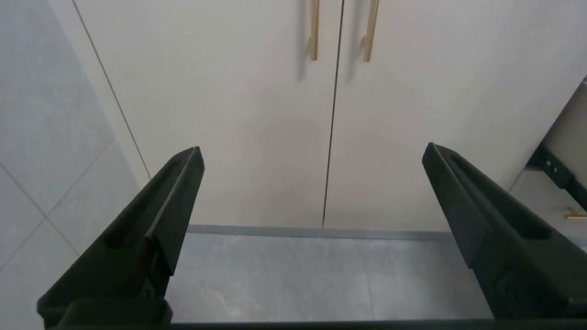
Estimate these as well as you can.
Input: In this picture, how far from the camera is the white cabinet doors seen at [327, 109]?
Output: 540 millimeters.
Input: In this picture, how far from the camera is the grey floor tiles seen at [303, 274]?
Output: 796 millimeters.
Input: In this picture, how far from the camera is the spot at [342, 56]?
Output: 474 millimeters.
